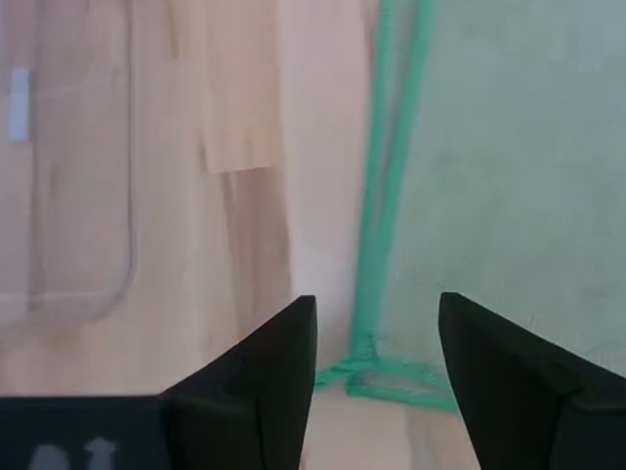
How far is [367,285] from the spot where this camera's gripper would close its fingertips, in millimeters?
72

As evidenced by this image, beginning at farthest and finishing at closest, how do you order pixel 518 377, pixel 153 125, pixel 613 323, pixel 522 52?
pixel 153 125 → pixel 522 52 → pixel 613 323 → pixel 518 377

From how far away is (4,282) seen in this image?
0.686ft

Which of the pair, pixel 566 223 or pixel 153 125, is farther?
pixel 153 125

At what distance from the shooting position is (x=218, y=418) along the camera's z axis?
0.045 m

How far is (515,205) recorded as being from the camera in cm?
17.4

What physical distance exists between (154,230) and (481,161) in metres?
0.151

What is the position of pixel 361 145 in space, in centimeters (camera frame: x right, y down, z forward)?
(2.2, -4.0, 18.9)

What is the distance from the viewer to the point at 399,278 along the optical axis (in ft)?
0.584

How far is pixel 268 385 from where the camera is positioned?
63 mm

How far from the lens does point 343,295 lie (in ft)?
0.593

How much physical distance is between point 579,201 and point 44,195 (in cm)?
24.6

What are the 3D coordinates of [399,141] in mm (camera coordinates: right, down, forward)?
(39, -41, 186)

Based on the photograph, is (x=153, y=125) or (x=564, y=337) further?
(x=153, y=125)

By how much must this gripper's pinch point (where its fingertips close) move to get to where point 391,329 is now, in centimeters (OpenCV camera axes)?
(1.7, 2.0, 6.7)

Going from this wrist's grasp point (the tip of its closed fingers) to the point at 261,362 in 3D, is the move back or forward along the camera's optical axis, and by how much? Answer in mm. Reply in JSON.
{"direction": "back", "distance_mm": 40}

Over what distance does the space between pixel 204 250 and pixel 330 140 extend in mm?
76

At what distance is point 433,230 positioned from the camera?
17.8cm

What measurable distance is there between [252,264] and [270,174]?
0.137 feet

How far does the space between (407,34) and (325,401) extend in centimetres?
16.7

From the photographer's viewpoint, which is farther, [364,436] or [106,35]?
[106,35]

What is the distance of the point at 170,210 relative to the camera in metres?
0.200

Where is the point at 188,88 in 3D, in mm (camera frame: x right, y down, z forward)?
(-60, -71, 208)

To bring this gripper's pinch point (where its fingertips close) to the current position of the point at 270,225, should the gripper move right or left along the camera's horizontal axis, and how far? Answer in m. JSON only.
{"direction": "left", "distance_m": 0.035}

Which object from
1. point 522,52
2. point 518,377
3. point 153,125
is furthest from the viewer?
point 153,125

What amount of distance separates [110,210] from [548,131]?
0.202 meters

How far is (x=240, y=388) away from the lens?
6.1 centimetres
